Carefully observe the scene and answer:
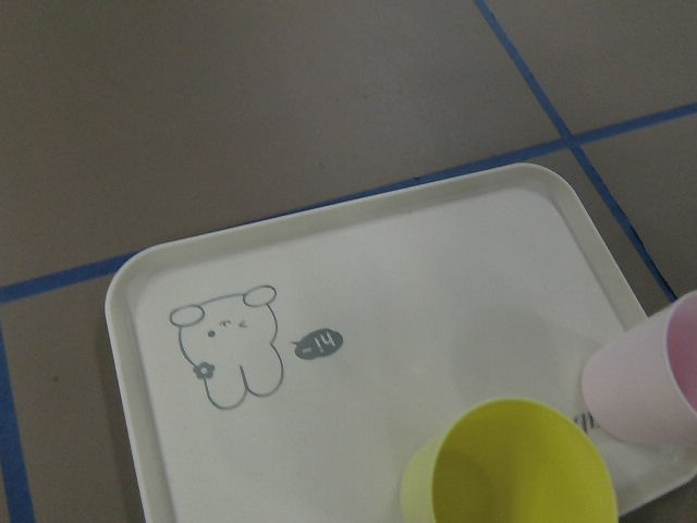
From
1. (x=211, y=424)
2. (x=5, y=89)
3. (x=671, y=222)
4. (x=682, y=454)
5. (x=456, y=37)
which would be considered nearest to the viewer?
(x=211, y=424)

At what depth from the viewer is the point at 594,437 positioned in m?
0.295

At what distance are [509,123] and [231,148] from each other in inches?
8.22

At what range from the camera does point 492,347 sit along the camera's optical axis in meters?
0.307

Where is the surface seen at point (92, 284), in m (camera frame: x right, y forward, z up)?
(-0.143, 0.281, -0.011)

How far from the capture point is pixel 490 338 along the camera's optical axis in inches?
12.15

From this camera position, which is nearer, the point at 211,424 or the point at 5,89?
the point at 211,424

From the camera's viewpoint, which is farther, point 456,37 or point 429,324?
point 456,37

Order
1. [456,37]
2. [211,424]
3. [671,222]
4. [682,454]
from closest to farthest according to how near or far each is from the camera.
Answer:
[211,424] < [682,454] < [671,222] < [456,37]

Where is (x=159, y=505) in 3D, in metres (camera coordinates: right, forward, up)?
(-0.090, 0.239, -0.114)

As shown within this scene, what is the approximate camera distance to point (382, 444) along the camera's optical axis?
0.272 meters

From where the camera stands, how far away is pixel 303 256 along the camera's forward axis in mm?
309

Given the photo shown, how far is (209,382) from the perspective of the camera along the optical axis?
0.884 ft

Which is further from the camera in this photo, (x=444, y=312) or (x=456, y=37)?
(x=456, y=37)

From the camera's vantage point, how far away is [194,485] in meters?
0.248

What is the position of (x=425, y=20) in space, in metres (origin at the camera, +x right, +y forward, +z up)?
(0.063, 0.418, 0.202)

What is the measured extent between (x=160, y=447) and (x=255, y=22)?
30.5cm

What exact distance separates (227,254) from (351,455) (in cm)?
13.4

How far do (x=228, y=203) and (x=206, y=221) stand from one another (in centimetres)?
1.8

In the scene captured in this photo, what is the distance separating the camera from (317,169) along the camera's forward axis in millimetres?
339

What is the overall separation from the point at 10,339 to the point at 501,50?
1.325ft

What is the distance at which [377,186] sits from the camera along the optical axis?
34.2 centimetres

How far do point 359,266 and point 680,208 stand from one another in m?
0.257
